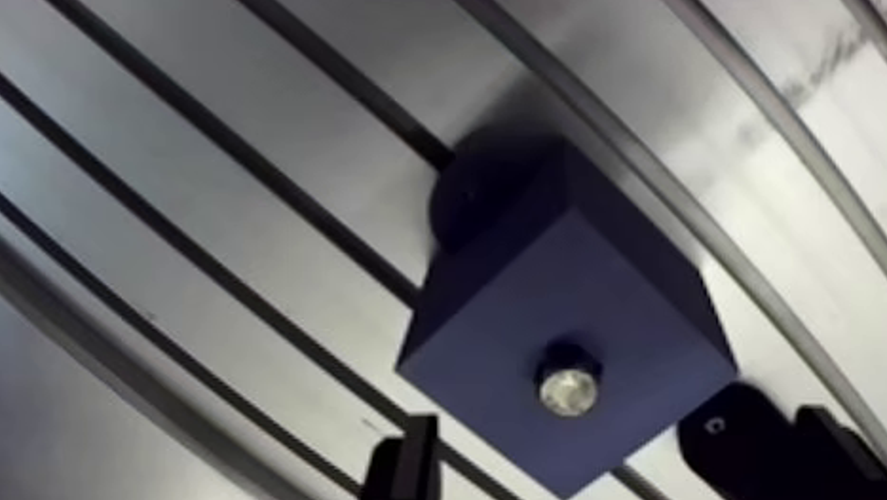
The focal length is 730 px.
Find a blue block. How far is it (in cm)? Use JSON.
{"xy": [572, 276], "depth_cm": 19.8}
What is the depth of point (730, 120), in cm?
23.7
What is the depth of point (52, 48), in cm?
23.5
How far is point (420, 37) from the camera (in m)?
0.231
